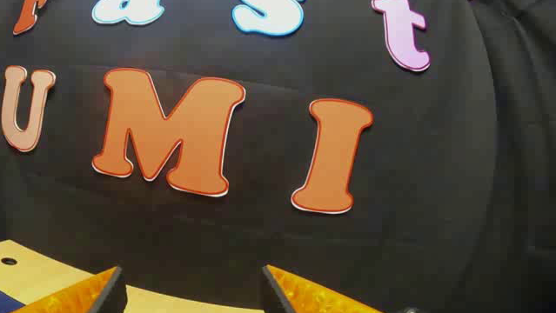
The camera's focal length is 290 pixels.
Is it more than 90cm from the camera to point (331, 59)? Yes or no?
No.

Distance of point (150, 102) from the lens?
64.7cm.

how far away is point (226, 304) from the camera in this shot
71.7cm.

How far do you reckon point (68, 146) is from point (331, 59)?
79.5cm.

